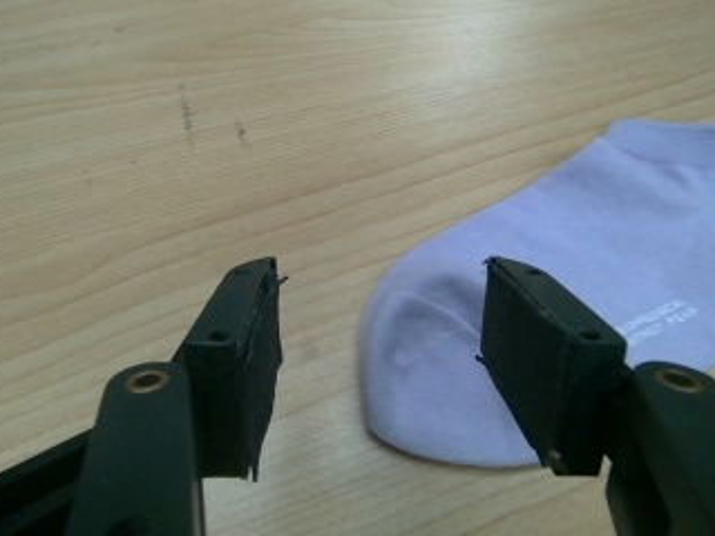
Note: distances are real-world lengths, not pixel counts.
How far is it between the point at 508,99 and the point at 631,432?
176 mm

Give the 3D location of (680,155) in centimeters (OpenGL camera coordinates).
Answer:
(12.6, 4.4, -19.5)

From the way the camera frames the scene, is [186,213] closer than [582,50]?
Yes

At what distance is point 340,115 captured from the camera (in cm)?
20.6

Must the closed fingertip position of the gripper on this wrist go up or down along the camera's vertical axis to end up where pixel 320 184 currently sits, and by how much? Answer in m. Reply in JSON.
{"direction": "up", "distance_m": 0.040}

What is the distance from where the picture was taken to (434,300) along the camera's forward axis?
0.519ft

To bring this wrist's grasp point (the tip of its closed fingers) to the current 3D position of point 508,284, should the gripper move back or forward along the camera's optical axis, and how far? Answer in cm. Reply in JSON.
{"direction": "back", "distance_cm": 2.3}

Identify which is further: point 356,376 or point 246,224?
point 246,224

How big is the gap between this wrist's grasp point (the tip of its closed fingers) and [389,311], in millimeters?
41

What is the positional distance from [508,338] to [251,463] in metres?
0.05

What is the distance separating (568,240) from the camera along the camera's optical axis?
6.84 inches

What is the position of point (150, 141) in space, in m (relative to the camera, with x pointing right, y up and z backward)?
(-0.085, 0.052, -0.196)

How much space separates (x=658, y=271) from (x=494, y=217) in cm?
5.8

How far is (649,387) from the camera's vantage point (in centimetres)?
6.7

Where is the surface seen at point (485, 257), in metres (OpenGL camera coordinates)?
(0.043, 0.003, -0.167)

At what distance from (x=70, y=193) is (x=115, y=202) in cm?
1.9

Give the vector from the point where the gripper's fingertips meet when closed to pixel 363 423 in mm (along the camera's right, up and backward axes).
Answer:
(-2, -38, -28)

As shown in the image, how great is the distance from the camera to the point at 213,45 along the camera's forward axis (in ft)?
0.75

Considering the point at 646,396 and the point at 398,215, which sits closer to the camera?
the point at 646,396

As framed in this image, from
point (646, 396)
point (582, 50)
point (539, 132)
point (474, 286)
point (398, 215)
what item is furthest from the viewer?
point (582, 50)

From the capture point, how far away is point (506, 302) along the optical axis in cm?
9.2

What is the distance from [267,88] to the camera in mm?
214

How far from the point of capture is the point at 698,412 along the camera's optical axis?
0.06 m

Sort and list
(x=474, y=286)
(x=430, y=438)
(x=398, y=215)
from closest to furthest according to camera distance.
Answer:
(x=430, y=438), (x=474, y=286), (x=398, y=215)

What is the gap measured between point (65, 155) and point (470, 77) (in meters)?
0.18

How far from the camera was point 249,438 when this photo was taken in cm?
7.4

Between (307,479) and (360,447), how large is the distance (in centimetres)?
1.7
